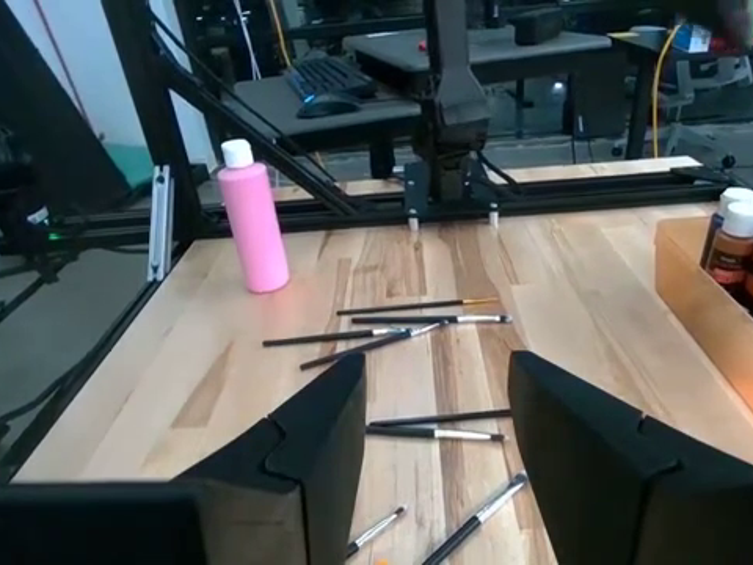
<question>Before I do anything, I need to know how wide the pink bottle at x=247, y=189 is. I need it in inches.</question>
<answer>2.0 inches</answer>
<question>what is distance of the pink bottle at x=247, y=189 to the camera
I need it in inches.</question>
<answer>19.9 inches</answer>
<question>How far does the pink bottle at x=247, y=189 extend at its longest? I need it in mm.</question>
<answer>163 millimeters</answer>
